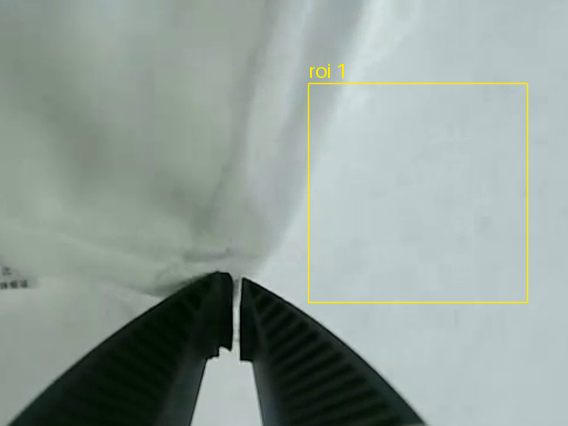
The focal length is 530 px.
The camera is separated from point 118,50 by 122 millimetres.
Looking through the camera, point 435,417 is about 156 millimetres away.
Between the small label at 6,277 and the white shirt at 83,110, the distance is 48 millimetres.
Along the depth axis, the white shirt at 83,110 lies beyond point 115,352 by 24 millimetres.
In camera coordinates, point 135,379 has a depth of 94 millimetres.
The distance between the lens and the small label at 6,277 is 132 millimetres.
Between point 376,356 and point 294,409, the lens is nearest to point 294,409.
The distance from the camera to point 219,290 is 125 millimetres.
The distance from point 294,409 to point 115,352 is 36 millimetres.
